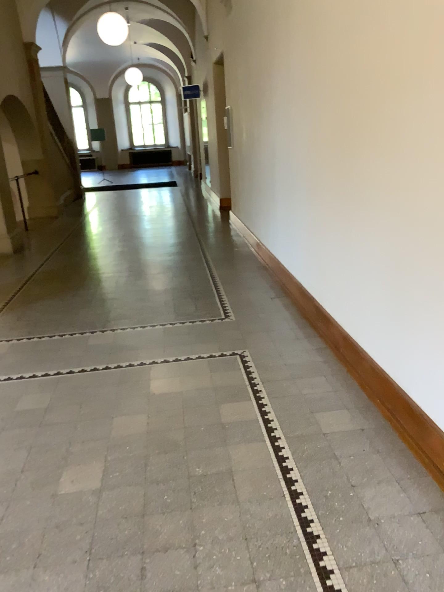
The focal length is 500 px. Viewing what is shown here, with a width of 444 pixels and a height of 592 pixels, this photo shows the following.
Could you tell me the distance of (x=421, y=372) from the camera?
7.60 ft

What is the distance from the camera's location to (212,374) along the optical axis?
326 cm

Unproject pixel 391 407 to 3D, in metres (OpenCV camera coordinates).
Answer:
(0.89, 0.62, 2.61)

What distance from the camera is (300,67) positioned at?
375cm

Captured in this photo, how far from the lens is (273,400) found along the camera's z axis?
9.48ft

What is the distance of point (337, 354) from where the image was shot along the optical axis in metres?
3.35

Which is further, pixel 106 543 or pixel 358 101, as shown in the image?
pixel 358 101

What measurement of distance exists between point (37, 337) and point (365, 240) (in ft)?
8.92

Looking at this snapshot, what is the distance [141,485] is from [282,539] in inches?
27.2

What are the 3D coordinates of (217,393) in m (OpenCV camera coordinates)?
(-0.02, 0.63, 3.03)

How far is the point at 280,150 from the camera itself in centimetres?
461

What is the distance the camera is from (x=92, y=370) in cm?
343

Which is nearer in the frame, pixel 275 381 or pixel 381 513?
pixel 381 513

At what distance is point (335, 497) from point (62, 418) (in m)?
1.58

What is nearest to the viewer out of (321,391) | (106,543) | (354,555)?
(354,555)

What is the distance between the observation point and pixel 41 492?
224 cm

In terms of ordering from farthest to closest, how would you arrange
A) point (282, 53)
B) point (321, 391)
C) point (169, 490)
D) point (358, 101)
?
1. point (282, 53)
2. point (321, 391)
3. point (358, 101)
4. point (169, 490)

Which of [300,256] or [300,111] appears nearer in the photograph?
[300,111]

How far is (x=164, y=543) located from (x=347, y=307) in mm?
1887

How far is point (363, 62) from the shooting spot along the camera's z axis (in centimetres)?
261

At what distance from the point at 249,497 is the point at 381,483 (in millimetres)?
577

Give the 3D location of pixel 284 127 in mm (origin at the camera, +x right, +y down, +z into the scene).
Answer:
(558, -1429, 4371)

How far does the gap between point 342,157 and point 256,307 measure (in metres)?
1.72
